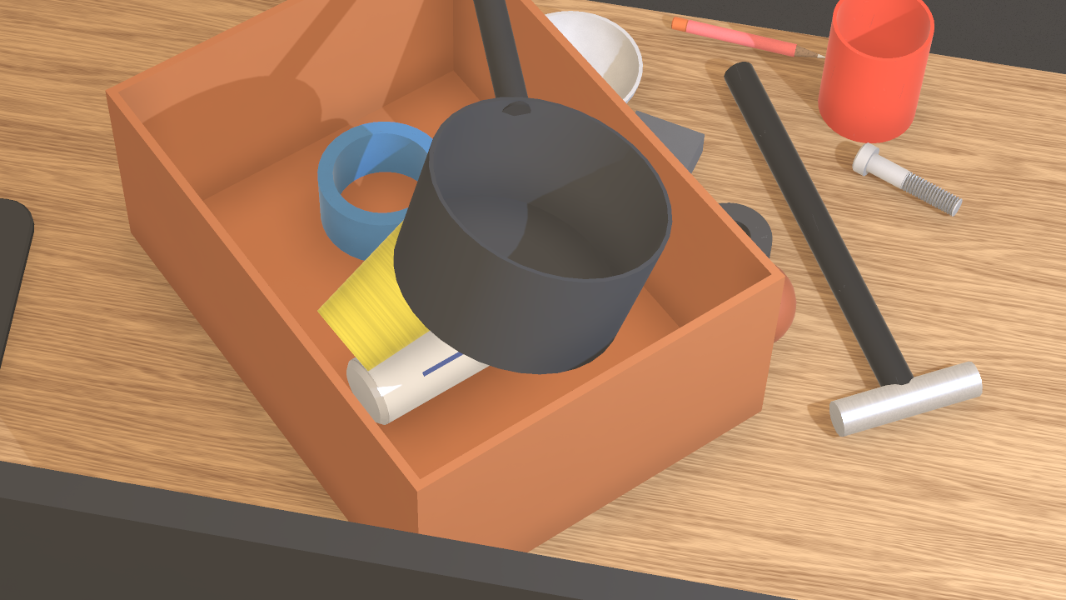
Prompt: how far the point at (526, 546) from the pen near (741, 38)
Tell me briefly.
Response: About 0.50 metres.

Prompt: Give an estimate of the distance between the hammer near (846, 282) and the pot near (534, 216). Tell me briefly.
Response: Close to 0.26 metres.

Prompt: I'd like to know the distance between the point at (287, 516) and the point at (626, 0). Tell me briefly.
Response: About 1.44 metres.

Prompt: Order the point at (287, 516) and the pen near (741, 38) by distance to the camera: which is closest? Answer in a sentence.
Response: The point at (287, 516) is in front.

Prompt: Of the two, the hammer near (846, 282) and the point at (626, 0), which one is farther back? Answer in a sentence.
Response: The farther one is the point at (626, 0).

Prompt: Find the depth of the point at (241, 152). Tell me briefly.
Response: Somewhere near 1.96 metres.

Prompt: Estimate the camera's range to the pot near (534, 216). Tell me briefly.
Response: 1.81 metres, roughly.

